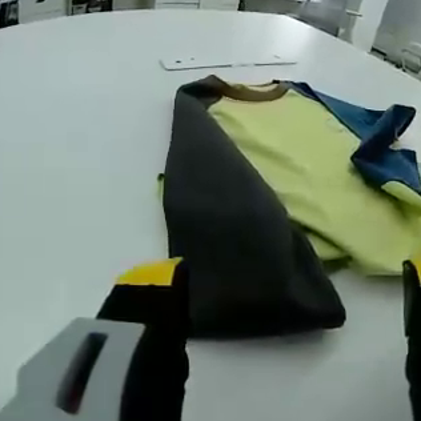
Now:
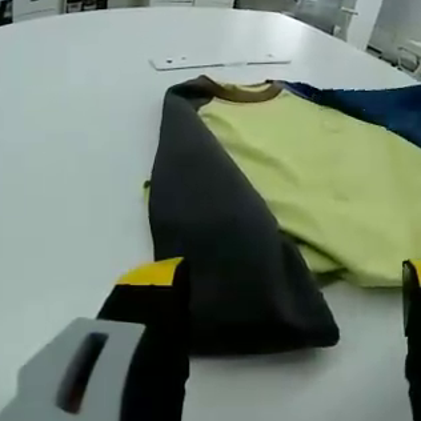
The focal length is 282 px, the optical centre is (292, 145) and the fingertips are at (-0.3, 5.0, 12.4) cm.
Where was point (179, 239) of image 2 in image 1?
[193, 228]
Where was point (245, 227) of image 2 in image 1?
[257, 217]
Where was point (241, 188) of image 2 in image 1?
[253, 182]
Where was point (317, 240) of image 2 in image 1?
[325, 229]
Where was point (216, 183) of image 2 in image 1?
[229, 176]
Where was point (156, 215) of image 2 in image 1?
[171, 205]
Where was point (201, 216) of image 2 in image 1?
[216, 207]
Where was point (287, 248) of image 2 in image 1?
[296, 237]
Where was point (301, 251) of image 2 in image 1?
[310, 239]
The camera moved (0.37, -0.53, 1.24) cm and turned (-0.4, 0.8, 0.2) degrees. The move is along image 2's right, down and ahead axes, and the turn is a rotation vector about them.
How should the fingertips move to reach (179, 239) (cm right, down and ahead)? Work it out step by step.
In image 1: (193, 228)
Lens distortion: too large to triangulate
Depth ≈ 16.9 cm
Right of the camera ≈ -7.5 cm
Down from the camera ≈ 6.2 cm
From the fingertips = (right, down, depth) − fingertips = (-7.5, 6.2, 16.9) − (-0.3, 5.0, 12.4) = (-7.2, 1.2, 4.5) cm
Is that point where the fingertips would close? no
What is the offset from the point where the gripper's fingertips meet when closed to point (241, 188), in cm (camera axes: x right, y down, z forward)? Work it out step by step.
In image 1: (253, 182)
Lens distortion: small
Without the rotation = (253, 182) rotated by (0.4, -0.8, -0.2) degrees = (249, 180)
Disparity in x = 249 − 241 = 8 px, too small to triangulate
Depth ≈ 20.5 cm
Right of the camera = (x − centre x) × depth / focal length = (241 − 292) × 20.5 / 282 = -3.7 cm
Down from the camera = (y − centre y) × depth / focal length = (188 − 145) × 20.5 / 282 = 3.1 cm
From the fingertips = (right, down, depth) − fingertips = (-3.7, 3.1, 20.5) − (-0.3, 5.0, 12.4) = (-3.4, -1.9, 8.1) cm
Is that point where the fingertips would close? no
